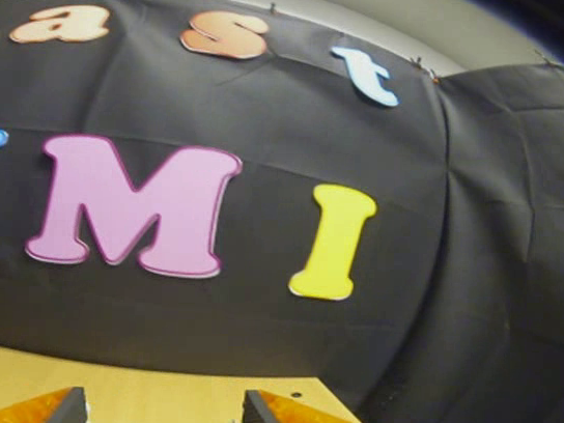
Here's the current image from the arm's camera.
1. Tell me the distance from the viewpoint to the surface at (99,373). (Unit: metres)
0.488 metres
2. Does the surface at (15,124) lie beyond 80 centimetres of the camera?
no
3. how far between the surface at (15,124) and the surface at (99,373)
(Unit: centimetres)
63.6 centimetres
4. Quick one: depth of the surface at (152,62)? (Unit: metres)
0.541 metres
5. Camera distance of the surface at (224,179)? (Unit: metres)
0.594 metres
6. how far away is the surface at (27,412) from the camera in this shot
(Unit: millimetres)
64 millimetres
